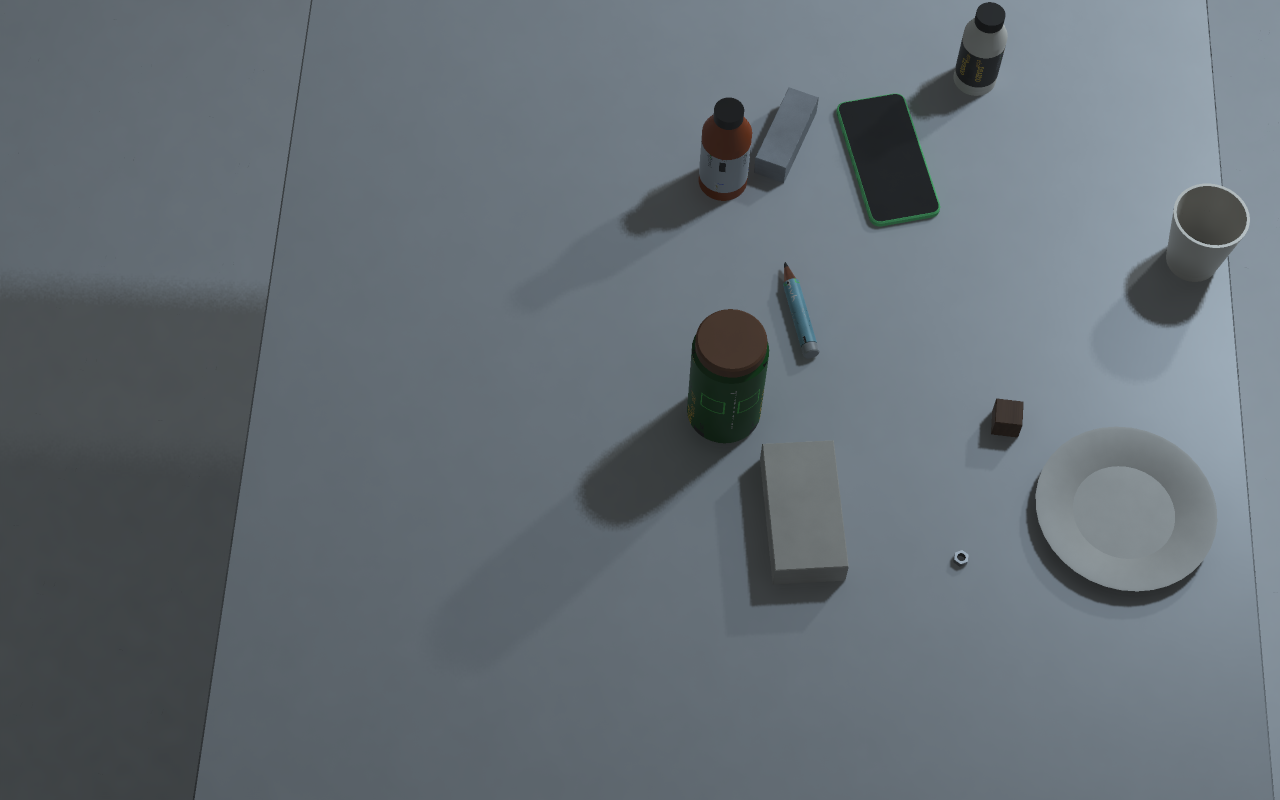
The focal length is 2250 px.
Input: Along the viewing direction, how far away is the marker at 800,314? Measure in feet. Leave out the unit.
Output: 7.4
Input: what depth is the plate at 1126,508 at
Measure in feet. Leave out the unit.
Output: 7.1
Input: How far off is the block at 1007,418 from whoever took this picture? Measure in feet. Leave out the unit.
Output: 7.2
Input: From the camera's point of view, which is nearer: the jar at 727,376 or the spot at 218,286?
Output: jar at 727,376
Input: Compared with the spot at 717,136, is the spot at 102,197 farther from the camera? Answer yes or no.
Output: yes
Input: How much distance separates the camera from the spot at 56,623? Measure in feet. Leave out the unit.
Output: 9.8
